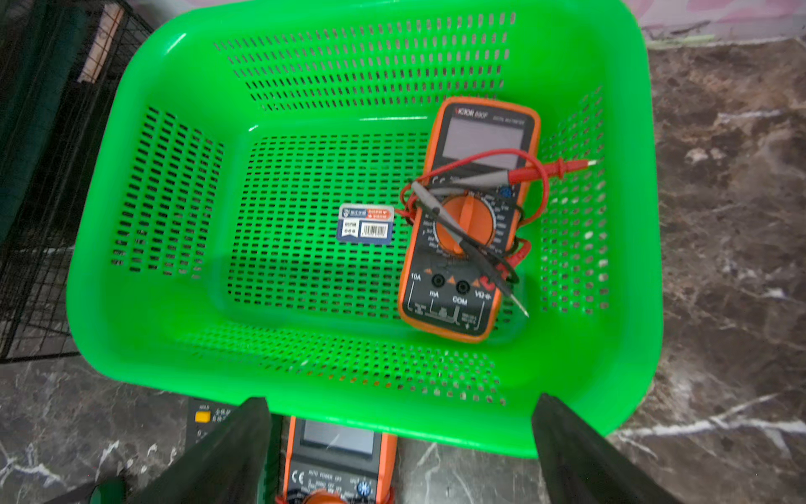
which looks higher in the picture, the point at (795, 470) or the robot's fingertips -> The robot's fingertips
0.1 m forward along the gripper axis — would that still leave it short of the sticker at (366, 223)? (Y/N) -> Y
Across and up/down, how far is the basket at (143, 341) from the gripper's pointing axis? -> Left: 0.190 m and down: 0.059 m
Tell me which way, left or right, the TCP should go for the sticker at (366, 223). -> Left
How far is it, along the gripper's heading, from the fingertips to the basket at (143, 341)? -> 0.095 m
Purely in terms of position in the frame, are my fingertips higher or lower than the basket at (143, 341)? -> Lower
